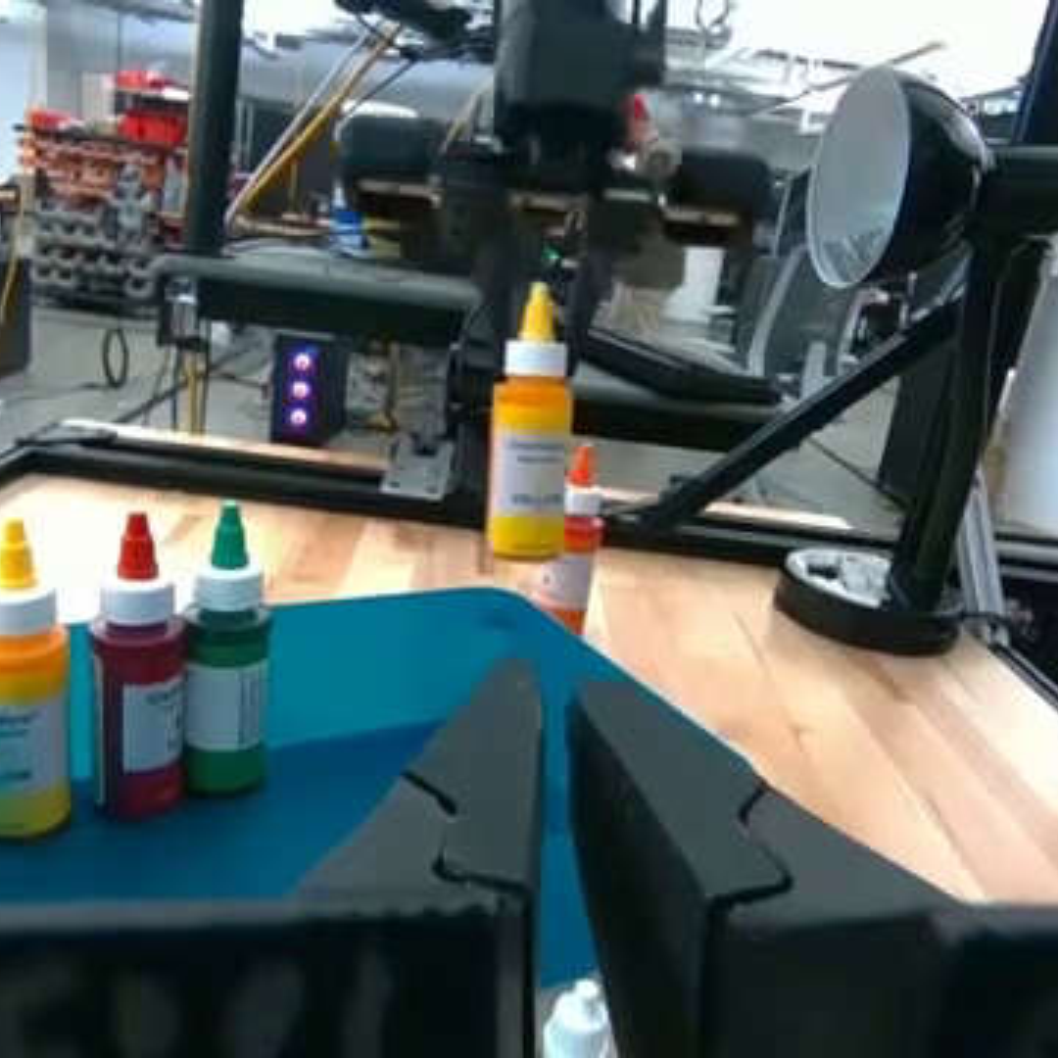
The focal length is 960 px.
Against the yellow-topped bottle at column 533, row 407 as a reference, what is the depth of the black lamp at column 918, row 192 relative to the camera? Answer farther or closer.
farther

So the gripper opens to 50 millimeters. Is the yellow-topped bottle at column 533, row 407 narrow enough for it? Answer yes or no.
yes

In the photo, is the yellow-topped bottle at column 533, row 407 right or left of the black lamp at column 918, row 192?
left

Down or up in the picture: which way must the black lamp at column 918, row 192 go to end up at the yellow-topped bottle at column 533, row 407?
down

